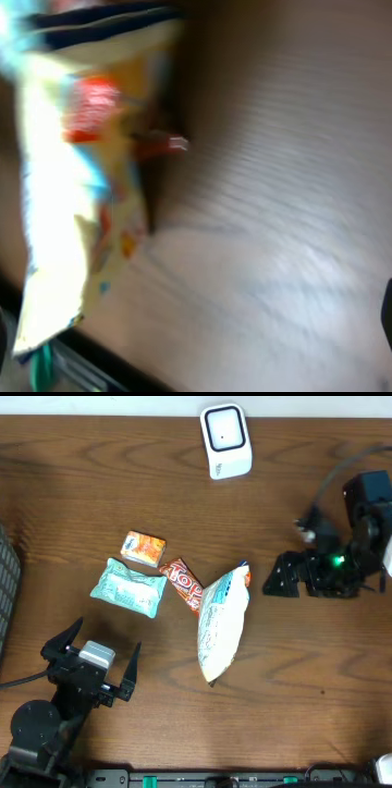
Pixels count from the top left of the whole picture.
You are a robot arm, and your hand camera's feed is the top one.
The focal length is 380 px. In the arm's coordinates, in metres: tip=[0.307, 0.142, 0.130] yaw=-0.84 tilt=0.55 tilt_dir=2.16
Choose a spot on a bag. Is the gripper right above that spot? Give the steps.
Bag: at (75, 174)
Spot straight below the gripper: (315, 169)
Error right in the picture ~ -0.094 m
Error up in the picture ~ 0.005 m
Picture right, in the arm's axes = (cos(yaw), sin(yaw)) = (cos(-0.84), sin(-0.84)) = (0.667, -0.745)
Picture up, in the arm's axes = (-sin(yaw), cos(yaw)) = (0.745, 0.667)
Move = error right * picture right + error up * picture up = -0.094 * (0.667, -0.745) + 0.005 * (0.745, 0.667) = (-0.059, 0.073) m
Target = tip + move = (0.307, 0.142) + (-0.059, 0.073) = (0.248, 0.215) m
Length of the move = sqrt((-0.059)**2 + 0.073**2) = 0.094 m
Lined up (within 0.02 m)? 0.094 >= 0.02, so no
